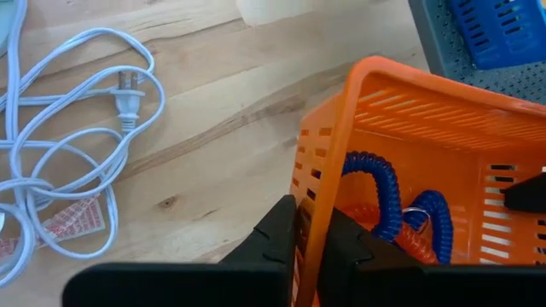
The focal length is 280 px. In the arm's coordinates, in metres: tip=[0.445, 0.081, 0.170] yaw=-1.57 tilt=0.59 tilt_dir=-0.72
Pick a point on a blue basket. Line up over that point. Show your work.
Blue basket: at (501, 24)
Spot straight below the gripper: (211, 188)
Gap right in the image ≈ 0.186 m
Gap up in the image ≈ 0.127 m
Image right, in the arm's axes = (cos(yaw), sin(yaw)) = (cos(-1.57), sin(-1.57)) = (0.001, -1.000)
Image up, in the arm's axes = (-sin(yaw), cos(yaw)) = (1.000, 0.001)
Move = gap right * image right + gap up * image up = 0.186 * (0.001, -1.000) + 0.127 * (1.000, 0.001) = (0.127, -0.186) m
New position = tip + move = (0.445, 0.081) + (0.127, -0.186) = (0.572, -0.105) m
Distance to move = sqrt(0.127^2 + (-0.186)^2) = 0.225 m
Lined up before moving (within 0.02 m)? 0.225 >= 0.02, so no
